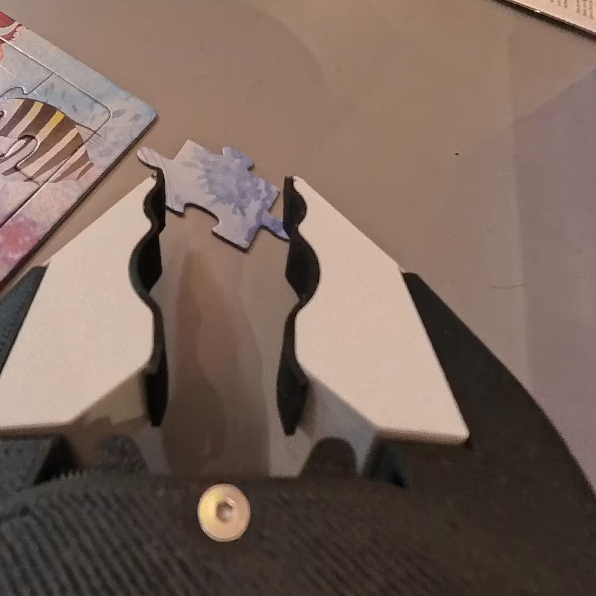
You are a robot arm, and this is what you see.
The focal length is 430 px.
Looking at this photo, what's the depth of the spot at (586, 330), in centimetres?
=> Approximately 21.3 cm.
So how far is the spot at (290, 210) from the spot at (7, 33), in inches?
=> Approximately 6.5 in.
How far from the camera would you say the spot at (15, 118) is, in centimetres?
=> Approximately 15.1 cm.
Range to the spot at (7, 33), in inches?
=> Approximately 6.2 in.
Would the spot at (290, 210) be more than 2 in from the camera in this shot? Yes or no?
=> Yes.
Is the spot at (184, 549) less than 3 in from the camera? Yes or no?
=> Yes.
